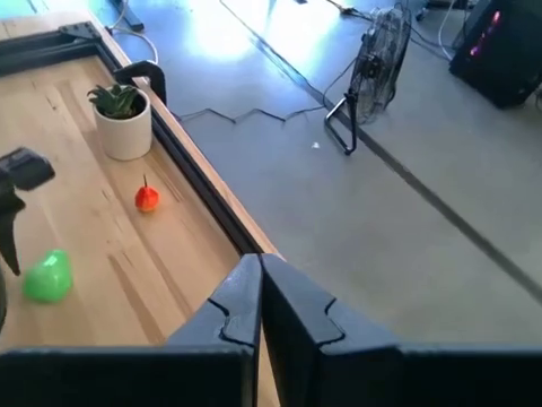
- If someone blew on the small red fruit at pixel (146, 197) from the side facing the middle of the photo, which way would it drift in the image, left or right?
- left
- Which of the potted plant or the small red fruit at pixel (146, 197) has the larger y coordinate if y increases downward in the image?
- the small red fruit
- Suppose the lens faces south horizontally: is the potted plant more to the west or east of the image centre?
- east
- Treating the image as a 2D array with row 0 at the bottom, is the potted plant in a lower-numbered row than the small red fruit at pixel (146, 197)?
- no
